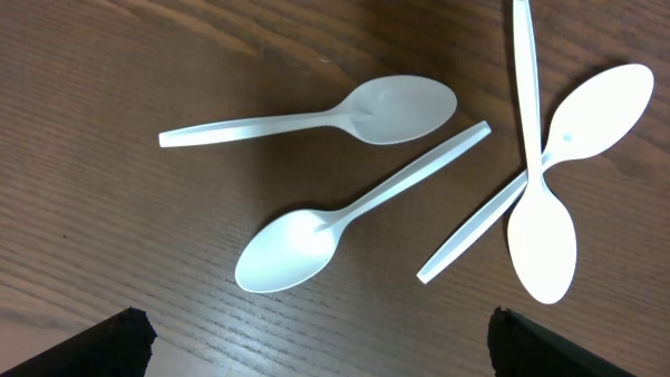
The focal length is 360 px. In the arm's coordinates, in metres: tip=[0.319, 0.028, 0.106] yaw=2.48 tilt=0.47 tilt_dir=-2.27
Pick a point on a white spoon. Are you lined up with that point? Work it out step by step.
White spoon: at (540, 230)
Where the gripper would land: (309, 264)
Offset right in the picture ≈ 0.133 m
Offset up in the picture ≈ 0.020 m
Picture right, in the arm's axes = (cos(yaw), sin(yaw)) = (cos(2.48), sin(2.48)) = (-0.789, 0.614)
Picture up, in the arm's axes = (-sin(yaw), cos(yaw)) = (-0.614, -0.789)
Move = offset right · picture right + offset up · picture up = 0.133 · (-0.789, 0.614) + 0.020 · (-0.614, -0.789) = (-0.117, 0.066) m
Goal = tip + move = (0.319, 0.028) + (-0.117, 0.066) = (0.202, 0.094) m
Length of the move = √((-0.117)² + 0.066²) = 0.134 m
Lined up (within 0.02 m)? 0.134 ≥ 0.02, so no
